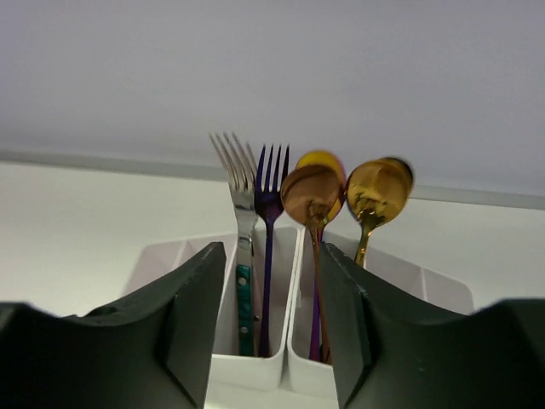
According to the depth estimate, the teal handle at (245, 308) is 25cm from the camera.
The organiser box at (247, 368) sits 21cm from the camera.
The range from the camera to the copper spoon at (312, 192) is 21cm.
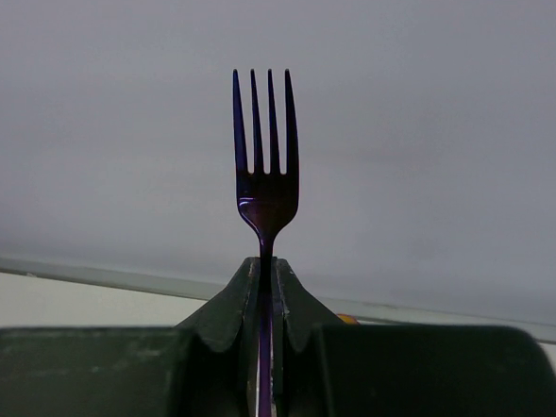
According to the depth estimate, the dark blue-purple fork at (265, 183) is 13cm from the camera.
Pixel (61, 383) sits 3cm from the camera.
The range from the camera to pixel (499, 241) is 38cm.
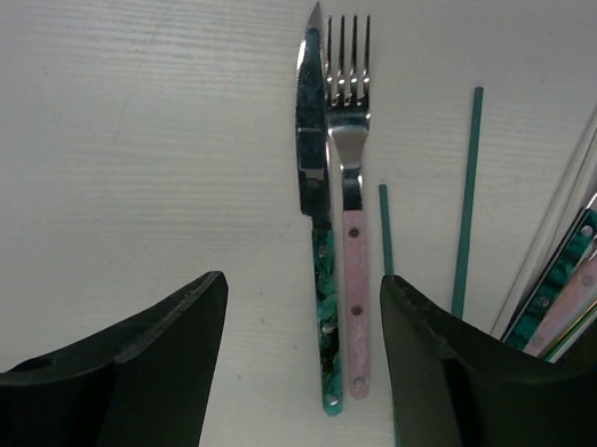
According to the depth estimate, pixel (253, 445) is 28cm from the camera.
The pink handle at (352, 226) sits 25cm from the camera.
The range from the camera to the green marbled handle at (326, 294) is 26cm.
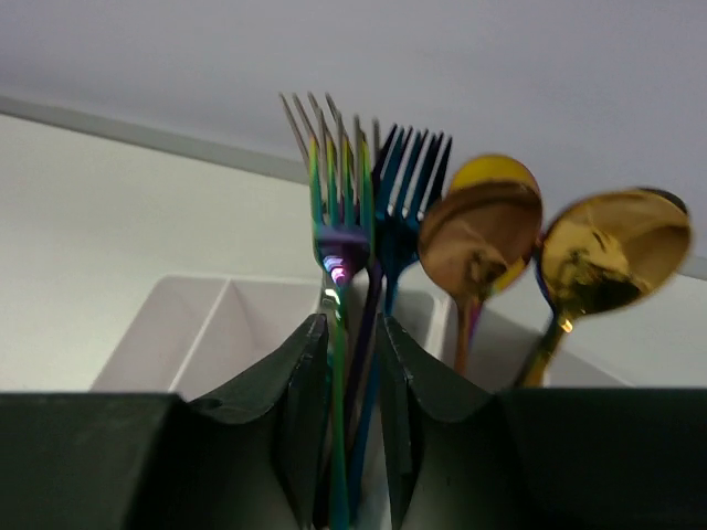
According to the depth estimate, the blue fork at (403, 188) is 15cm from the camera.
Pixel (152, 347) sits 23cm from the camera.
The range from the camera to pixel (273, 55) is 31cm.
